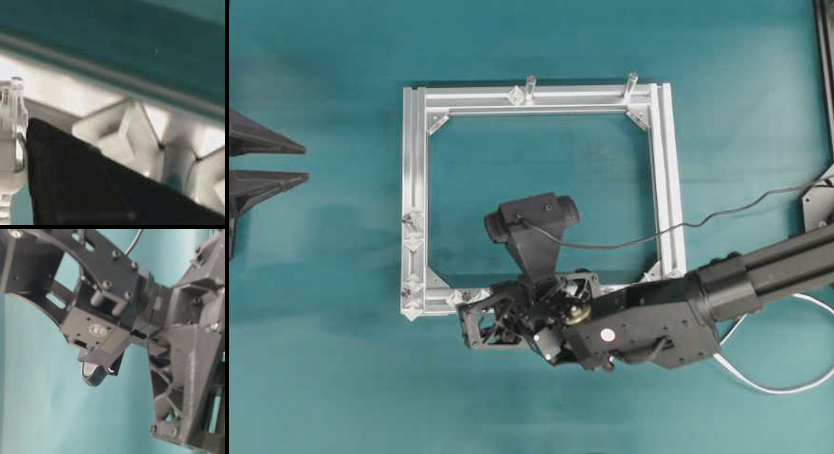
Operator: What's the z-distance of point <182, 111> from the camera?
Robot: It's roughly 7.6 inches from the lens.
Operator: What's the z-distance of point <59, 160> from the camera?
Robot: It's roughly 4.6 inches from the lens.
Operator: What's the z-distance of point <51, 34> from the camera?
Robot: It's roughly 8.9 inches from the lens.
Operator: What's the z-distance of point <65, 93> from the camera?
Robot: It's roughly 7.8 inches from the lens.
Operator: What's the z-distance of point <100, 36> from the camera?
Robot: It's roughly 8.8 inches from the lens.
Operator: What's the z-distance of point <147, 128> from the camera?
Robot: It's roughly 7.6 inches from the lens.
